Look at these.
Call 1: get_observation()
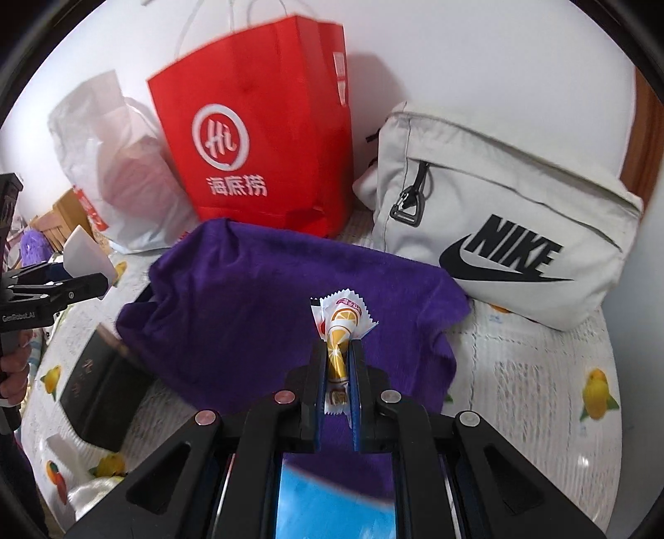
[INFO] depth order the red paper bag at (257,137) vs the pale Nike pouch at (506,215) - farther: the red paper bag
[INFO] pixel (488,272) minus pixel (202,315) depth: -4.8 cm
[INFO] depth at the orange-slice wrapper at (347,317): 12.8 cm
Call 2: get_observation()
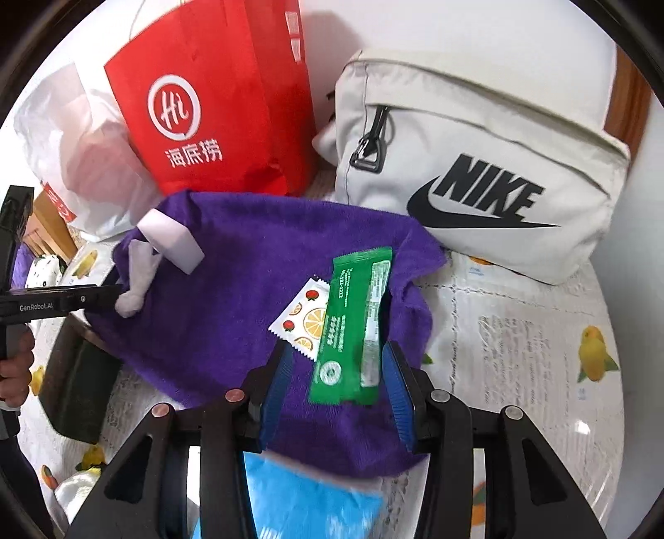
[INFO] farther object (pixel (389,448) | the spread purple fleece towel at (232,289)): the spread purple fleece towel at (232,289)
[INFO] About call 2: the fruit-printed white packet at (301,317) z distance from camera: 20.4 cm
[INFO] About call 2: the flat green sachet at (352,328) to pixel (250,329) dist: 8.7 cm
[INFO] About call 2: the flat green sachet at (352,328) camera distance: 18.1 cm
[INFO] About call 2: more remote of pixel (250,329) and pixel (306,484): pixel (250,329)
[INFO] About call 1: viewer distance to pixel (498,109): 23.2 cm
